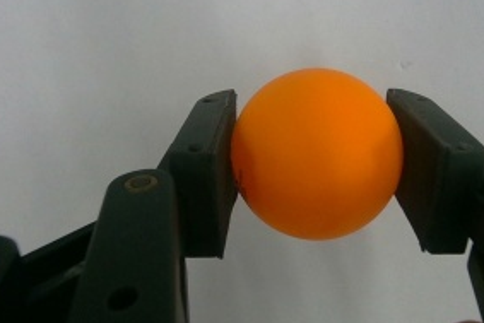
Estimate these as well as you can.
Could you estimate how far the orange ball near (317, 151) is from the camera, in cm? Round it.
approximately 8cm
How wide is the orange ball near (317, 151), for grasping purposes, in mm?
approximately 39mm
